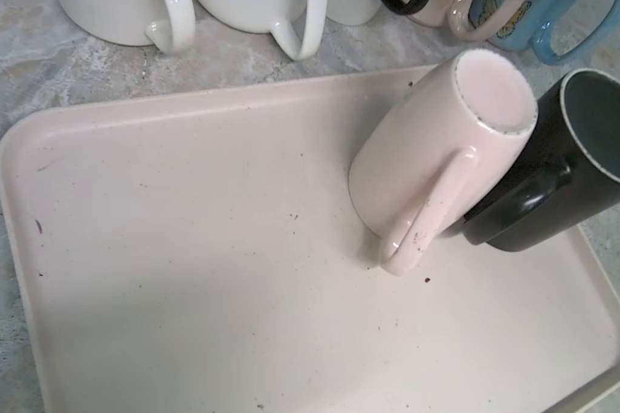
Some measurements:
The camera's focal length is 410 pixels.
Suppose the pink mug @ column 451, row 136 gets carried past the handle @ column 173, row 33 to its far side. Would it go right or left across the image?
left

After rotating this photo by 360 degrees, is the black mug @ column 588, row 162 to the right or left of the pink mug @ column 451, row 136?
right

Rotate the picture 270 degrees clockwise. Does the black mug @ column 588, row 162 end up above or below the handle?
above

